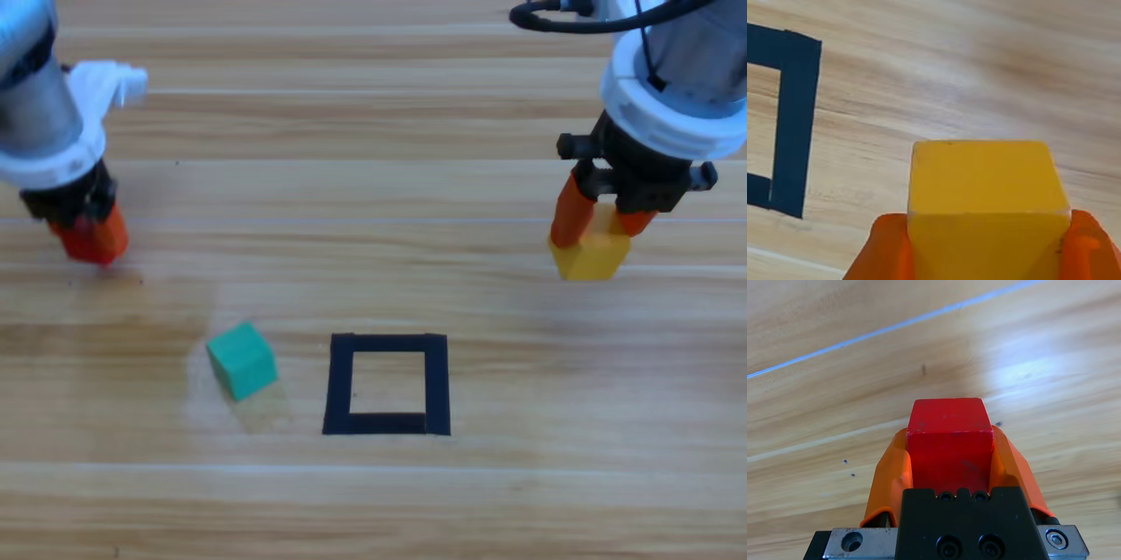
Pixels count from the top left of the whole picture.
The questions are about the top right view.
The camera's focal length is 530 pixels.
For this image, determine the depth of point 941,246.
0.131 metres.
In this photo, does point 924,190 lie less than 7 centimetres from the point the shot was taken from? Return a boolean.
False
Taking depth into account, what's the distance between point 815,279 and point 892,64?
0.140 metres.
